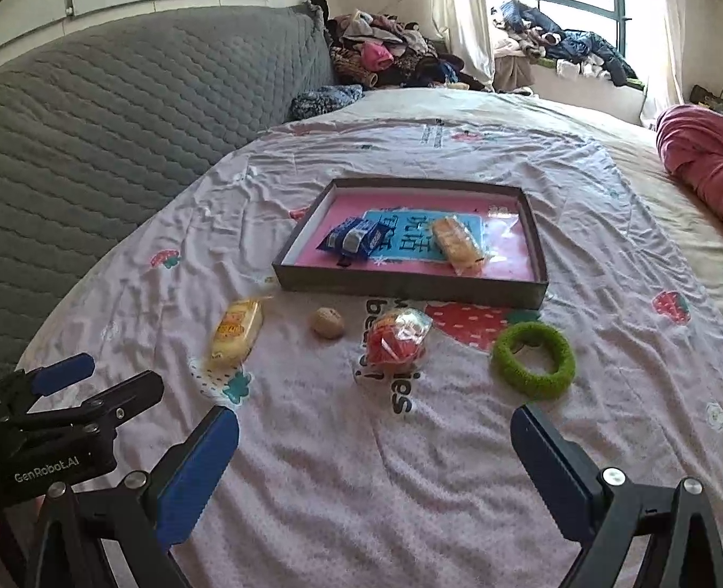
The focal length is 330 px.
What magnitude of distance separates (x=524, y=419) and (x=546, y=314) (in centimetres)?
25.4

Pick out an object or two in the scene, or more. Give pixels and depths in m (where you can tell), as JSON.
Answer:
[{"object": "yellow cake packet", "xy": [235, 332], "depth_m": 0.308}, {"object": "brown walnut", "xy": [327, 322], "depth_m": 0.321}, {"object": "wrapped orange bun", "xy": [458, 244], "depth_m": 0.360}, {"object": "dark tray", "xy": [407, 290], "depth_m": 0.348}, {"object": "grey quilted headboard", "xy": [112, 99]}, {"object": "blue snack pack", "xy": [353, 238], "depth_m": 0.395}]

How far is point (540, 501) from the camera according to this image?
0.555ft

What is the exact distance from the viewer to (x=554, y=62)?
181.4 cm

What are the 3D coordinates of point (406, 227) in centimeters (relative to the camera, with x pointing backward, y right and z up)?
(-44.4, 6.1, 9.2)

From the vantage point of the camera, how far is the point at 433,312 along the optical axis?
1.089 ft

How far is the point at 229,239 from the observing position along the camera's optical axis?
1.616 ft

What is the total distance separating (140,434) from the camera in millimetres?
243

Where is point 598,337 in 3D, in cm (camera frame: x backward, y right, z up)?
(-26.3, 23.5, -4.0)

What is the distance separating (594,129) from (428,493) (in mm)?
1289

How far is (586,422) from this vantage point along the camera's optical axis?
203 mm

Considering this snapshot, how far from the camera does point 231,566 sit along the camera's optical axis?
0.15 m

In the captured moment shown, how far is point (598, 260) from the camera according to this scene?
343mm

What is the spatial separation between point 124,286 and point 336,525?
1.556 feet

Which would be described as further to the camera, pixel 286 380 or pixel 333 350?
pixel 333 350

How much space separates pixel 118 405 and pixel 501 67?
2838 millimetres

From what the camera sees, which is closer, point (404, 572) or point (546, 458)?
point (546, 458)

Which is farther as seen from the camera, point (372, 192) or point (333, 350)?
point (372, 192)
